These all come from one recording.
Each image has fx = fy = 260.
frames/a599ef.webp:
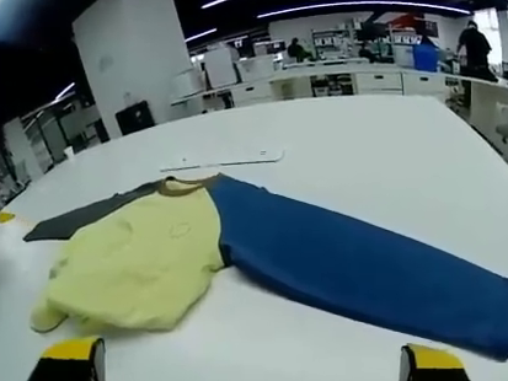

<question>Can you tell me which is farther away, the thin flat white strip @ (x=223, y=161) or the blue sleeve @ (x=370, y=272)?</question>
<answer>the thin flat white strip</answer>
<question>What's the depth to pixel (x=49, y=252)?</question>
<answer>approximately 386 millimeters</answer>
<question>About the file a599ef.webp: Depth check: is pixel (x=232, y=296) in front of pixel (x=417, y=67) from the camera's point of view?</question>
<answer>yep</answer>
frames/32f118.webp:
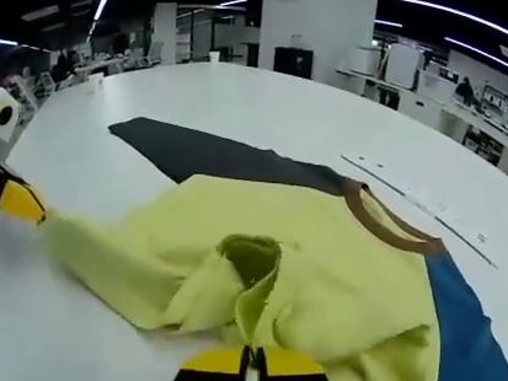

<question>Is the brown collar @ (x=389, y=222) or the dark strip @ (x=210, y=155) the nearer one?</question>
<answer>the brown collar</answer>
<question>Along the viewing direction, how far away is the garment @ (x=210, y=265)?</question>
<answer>approximately 149 millimeters</answer>
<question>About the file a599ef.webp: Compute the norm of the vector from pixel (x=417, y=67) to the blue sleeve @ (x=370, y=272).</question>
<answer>approximately 2459 millimeters</answer>
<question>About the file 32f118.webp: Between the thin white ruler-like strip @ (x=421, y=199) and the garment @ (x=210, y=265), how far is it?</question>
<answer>approximately 313 millimeters</answer>
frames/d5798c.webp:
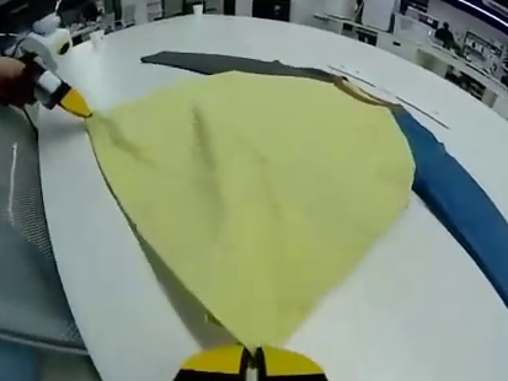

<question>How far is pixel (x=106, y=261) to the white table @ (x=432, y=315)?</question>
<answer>approximately 232 millimeters</answer>
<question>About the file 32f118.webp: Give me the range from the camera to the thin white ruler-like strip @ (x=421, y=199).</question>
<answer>approximately 314 millimeters</answer>
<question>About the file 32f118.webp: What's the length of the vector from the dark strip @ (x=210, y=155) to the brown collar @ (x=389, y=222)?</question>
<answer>approximately 245 millimeters</answer>
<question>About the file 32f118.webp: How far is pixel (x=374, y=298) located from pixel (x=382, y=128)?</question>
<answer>approximately 538 millimeters</answer>
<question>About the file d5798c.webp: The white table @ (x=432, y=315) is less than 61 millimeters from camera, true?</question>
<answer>nope</answer>
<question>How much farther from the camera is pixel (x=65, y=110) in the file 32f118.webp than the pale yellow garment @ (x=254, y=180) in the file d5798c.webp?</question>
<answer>413 millimeters</answer>
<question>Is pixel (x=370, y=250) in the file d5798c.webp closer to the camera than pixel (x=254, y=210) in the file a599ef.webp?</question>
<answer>yep</answer>
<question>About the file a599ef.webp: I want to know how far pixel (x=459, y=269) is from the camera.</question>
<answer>approximately 178 millimeters</answer>
